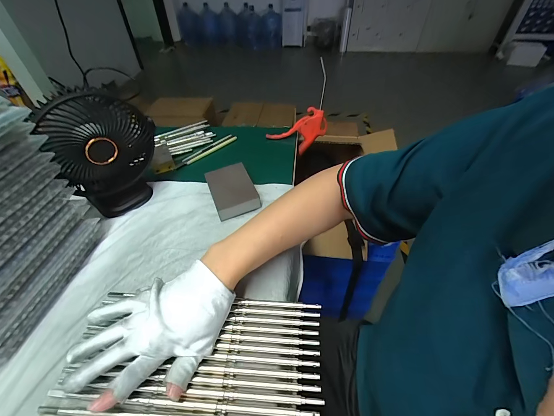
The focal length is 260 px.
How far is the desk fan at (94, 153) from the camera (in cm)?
40.5
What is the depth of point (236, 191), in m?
0.425
